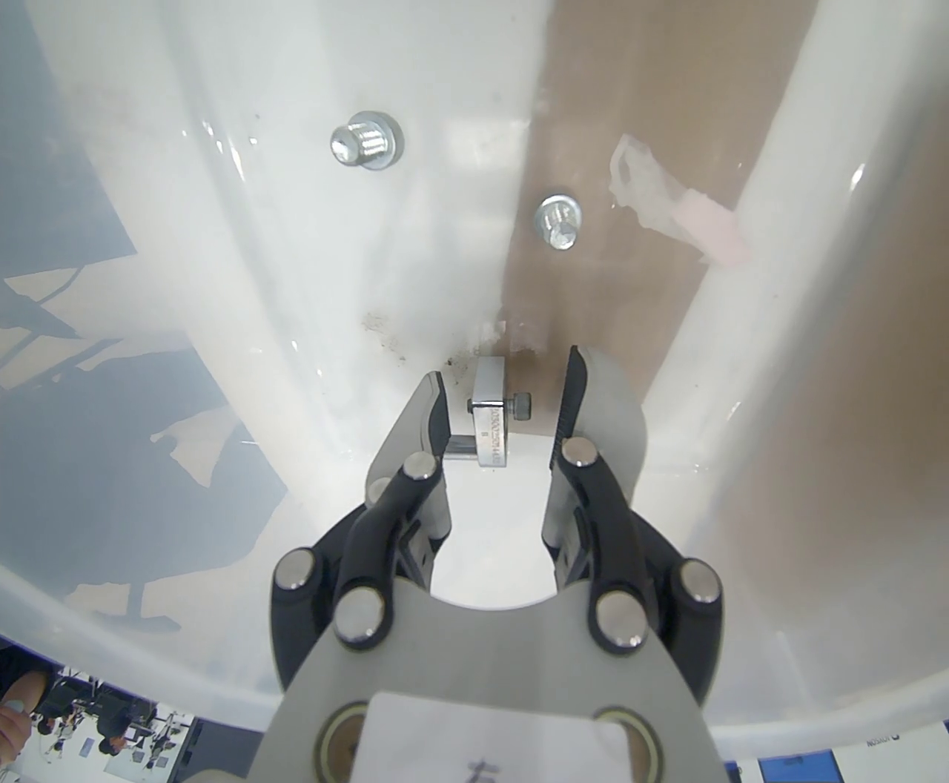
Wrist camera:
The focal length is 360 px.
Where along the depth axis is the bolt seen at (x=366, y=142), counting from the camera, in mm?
Estimated at 84 mm.
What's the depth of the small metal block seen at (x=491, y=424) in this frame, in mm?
About 116 mm.
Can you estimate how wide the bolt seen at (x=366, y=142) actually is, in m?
Close to 0.018 m.
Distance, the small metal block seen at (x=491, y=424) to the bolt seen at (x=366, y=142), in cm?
About 8.6 cm.
